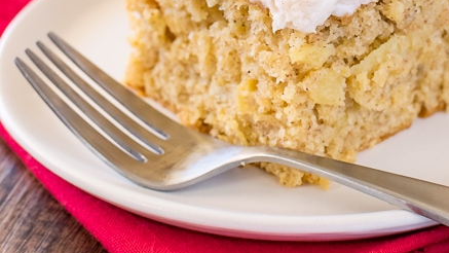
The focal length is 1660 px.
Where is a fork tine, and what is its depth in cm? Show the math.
Location: (120, 92)
Edge pixels: (47, 34), (179, 134)
Span in pixels = √((179 - 47)² + (134 - 34)²) = 166 px
Physical span ≈ 3.7 cm
Distance = focal length · physical span / span in pixels = 1660 · 3.7 / 166 = 37.0 cm
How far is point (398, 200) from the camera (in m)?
0.331
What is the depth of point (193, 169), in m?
0.350
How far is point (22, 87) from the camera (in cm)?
37.5
